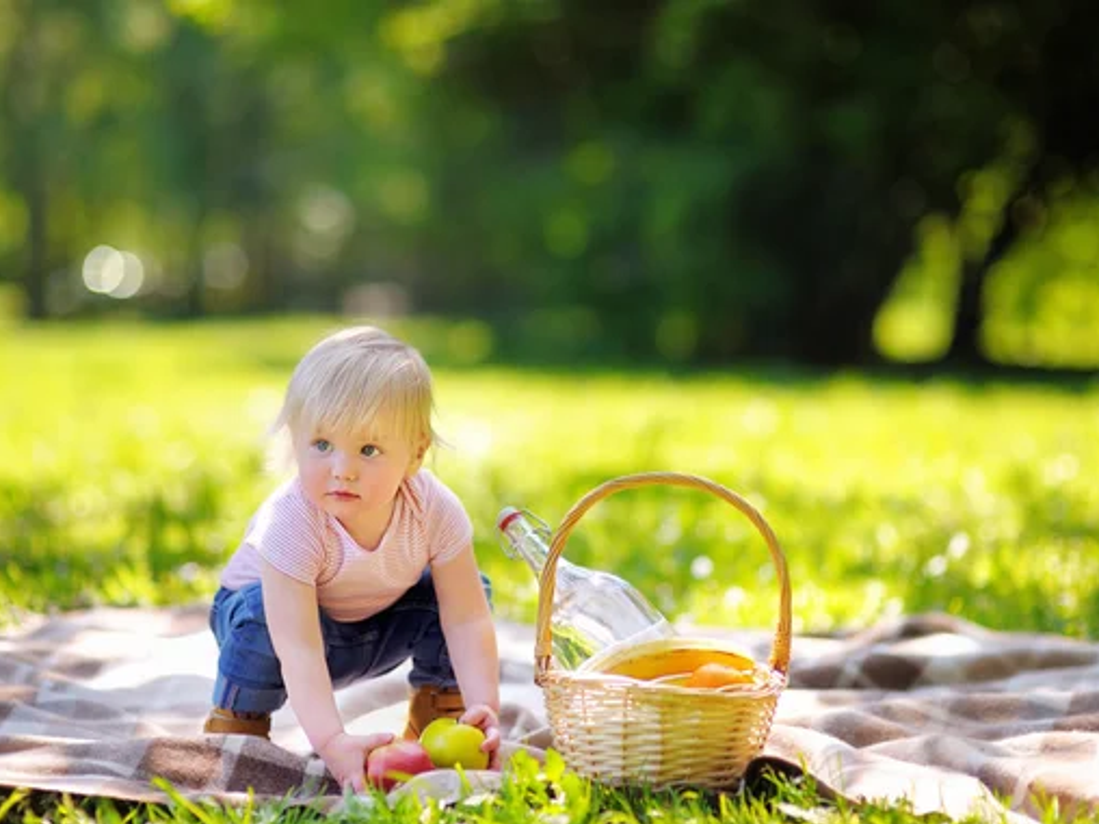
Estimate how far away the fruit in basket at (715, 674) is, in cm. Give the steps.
Edges: (687, 677), (754, 677)
Physical span ≈ 12.8 cm
Apparent span = 754 - 687 = 67 px
Focal length ≈ 1450 px
Distance = focal length · physical span / apparent span = 1450 · 12.8 / 67 = 277.0 cm
